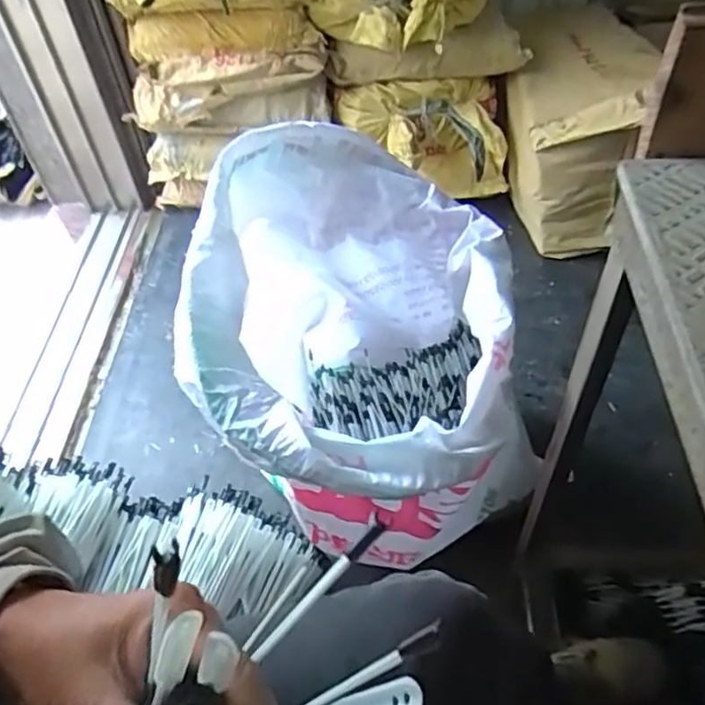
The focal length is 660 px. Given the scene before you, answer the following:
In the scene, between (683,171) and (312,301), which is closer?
(683,171)

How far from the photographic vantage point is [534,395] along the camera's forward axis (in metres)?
1.33

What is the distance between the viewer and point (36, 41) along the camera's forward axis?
1.46 m

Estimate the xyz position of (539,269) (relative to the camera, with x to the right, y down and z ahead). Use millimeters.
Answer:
(444, -198, 1548)

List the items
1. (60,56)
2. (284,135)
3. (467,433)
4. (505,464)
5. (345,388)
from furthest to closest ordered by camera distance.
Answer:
(60,56)
(345,388)
(505,464)
(284,135)
(467,433)

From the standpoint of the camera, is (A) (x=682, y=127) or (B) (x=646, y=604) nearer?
(A) (x=682, y=127)

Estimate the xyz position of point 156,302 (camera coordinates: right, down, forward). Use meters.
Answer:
(-0.466, -0.119, 1.563)

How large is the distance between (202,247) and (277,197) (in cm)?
22.9

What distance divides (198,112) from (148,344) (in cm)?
55.0

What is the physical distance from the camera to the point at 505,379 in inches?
26.08

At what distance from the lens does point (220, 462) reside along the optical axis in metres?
1.23

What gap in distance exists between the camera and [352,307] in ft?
3.82

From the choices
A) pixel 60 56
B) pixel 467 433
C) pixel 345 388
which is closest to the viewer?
pixel 467 433

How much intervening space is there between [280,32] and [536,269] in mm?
793

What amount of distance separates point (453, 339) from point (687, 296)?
785mm

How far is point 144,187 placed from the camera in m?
1.74

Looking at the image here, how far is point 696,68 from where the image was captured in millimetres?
406

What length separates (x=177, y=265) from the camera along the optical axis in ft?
5.41

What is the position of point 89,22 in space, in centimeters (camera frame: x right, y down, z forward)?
(-58.9, -73.8, 145.6)

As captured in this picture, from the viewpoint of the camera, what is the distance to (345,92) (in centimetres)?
156.9

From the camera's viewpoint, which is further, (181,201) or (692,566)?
(181,201)

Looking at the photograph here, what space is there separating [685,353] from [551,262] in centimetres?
127.4

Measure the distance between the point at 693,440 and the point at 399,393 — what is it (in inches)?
32.09
